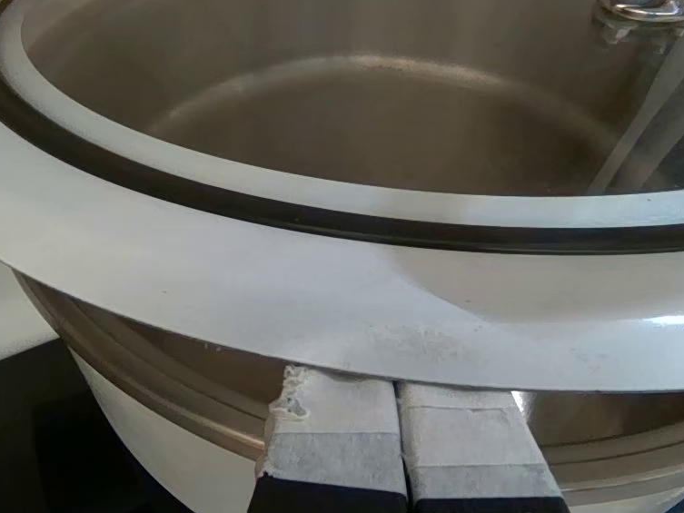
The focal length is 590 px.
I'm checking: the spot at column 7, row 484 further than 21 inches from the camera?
No.
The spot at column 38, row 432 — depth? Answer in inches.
About 9.9 inches from the camera.
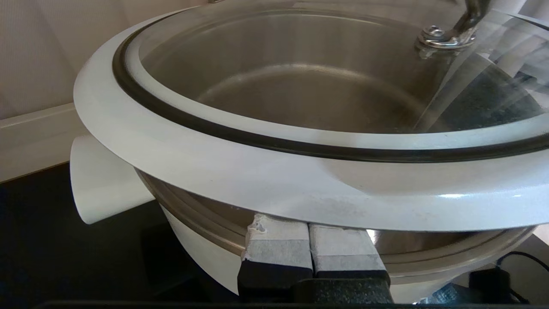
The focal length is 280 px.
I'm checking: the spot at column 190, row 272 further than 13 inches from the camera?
No.
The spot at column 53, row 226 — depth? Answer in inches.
About 10.4 inches from the camera.
